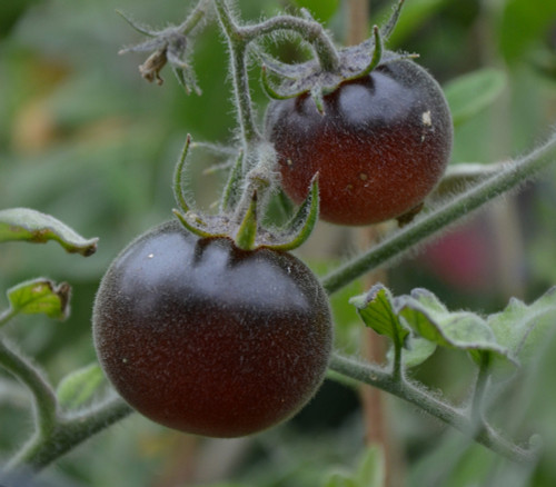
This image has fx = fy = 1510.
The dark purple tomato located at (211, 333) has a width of four centimetres.
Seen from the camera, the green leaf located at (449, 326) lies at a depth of twenty-five centimetres.
